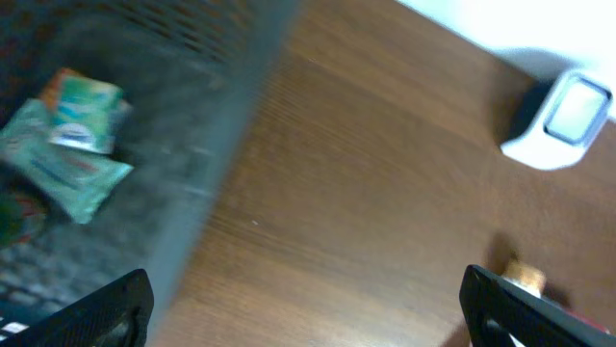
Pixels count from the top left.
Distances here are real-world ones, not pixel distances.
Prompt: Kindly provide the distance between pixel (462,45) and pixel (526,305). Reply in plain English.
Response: Straight-line distance, pixel (462,45) to pixel (526,305): 51.3cm.

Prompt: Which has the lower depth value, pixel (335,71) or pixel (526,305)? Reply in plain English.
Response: Looking at pixel (335,71) and pixel (526,305), the camera sits closer to pixel (526,305).

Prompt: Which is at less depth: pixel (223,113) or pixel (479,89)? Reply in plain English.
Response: Of pixel (223,113) and pixel (479,89), the shallower in depth is pixel (223,113).

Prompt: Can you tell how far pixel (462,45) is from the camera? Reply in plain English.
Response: The range from the camera to pixel (462,45) is 48.7cm.

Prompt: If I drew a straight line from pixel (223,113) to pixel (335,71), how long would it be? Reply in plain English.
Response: Measured point to point, pixel (223,113) and pixel (335,71) are 17.0cm apart.

